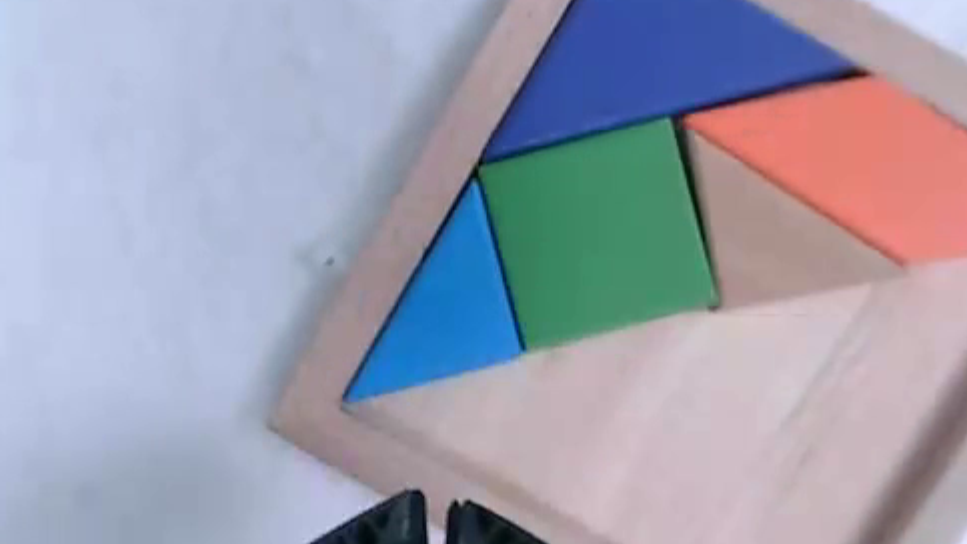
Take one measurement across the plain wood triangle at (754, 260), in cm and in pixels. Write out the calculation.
Physical size ~ 2.4 cm
Edge pixels: (724, 306), (795, 199)
Apparent size = sqrt((795 - 724)**2 + (306 - 199)**2) = 128 px
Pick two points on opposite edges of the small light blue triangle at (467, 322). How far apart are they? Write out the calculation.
Physical size ~ 2.6 cm
Edge pixels: (407, 288), (520, 353)
Apparent size = sqrt((520 - 407)**2 + (353 - 288)**2) = 130 px
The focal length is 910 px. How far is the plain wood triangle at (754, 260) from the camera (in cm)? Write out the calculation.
Depth = focal length * physical size / apparent size = 910 * 2.4 / 128 = 17.1 cm
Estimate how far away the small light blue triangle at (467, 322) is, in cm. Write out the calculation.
Depth = focal length * physical size / apparent size = 910 * 2.6 / 130 = 18.2 cm
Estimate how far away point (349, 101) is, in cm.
18.6
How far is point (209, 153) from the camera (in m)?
0.186
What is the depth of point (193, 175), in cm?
18.6
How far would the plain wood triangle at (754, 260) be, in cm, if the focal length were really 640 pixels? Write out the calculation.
Depth = focal length * physical size / apparent size = 640 * 2.4 / 128 = 12.0 cm
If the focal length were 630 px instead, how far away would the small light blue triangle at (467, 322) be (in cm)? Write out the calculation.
Depth = focal length * physical size / apparent size = 630 * 2.6 / 130 = 12.6 cm
